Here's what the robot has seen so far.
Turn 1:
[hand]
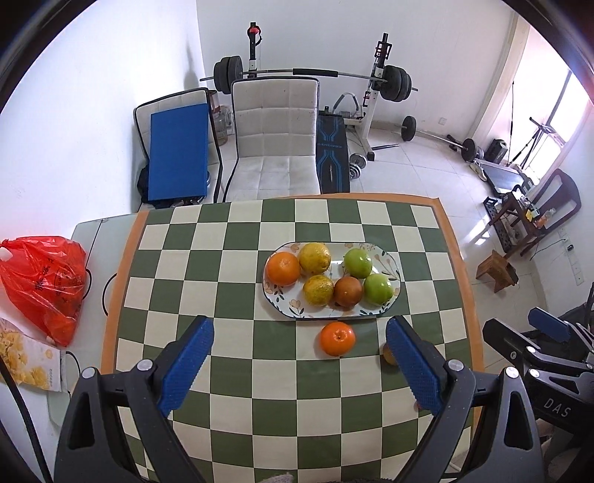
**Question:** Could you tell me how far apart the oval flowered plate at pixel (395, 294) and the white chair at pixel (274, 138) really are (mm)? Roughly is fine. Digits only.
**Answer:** 929

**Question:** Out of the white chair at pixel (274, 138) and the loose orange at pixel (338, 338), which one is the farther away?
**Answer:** white chair

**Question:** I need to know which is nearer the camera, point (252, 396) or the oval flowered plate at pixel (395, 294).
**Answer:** point (252, 396)

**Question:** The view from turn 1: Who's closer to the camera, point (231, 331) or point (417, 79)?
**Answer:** point (231, 331)

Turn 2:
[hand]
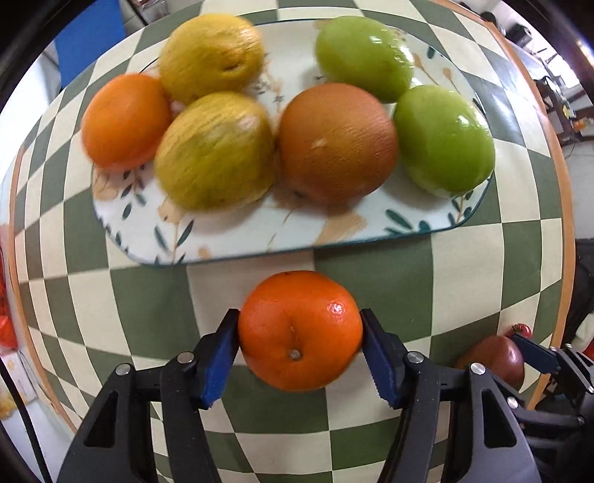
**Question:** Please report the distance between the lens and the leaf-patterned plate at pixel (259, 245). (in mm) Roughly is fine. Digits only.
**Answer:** 107

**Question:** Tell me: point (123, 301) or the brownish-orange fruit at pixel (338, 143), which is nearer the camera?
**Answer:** brownish-orange fruit at pixel (338, 143)

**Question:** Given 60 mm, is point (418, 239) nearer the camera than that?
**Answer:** no

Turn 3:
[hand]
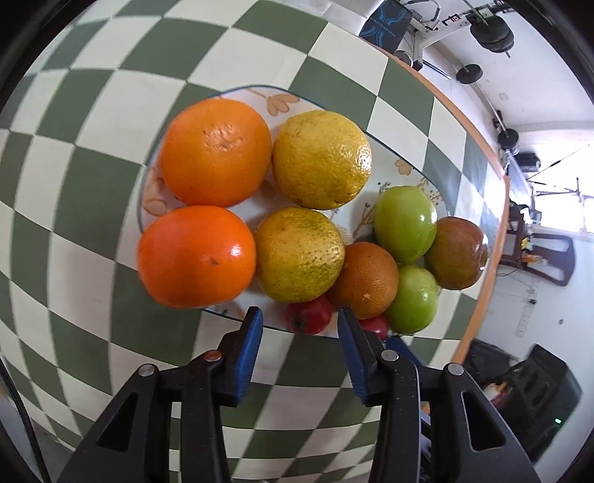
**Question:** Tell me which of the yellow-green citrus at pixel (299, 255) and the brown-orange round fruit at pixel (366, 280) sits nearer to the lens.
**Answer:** yellow-green citrus

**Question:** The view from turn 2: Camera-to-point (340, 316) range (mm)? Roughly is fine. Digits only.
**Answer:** 89

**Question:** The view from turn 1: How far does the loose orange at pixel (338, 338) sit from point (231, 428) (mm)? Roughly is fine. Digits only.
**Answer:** 258

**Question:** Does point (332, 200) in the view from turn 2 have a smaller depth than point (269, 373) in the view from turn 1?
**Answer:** yes

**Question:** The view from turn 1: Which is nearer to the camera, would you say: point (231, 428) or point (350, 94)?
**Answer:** point (231, 428)

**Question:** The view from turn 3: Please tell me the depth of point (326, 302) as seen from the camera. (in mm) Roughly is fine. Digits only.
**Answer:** 145

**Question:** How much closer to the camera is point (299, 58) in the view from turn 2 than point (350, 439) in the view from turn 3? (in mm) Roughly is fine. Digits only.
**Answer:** 140

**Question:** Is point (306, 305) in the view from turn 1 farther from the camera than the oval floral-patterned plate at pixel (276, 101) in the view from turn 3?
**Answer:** yes

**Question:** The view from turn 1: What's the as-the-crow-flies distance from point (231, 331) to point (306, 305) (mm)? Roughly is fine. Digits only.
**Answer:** 151

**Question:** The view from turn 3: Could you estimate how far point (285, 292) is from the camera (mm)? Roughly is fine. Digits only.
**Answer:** 118

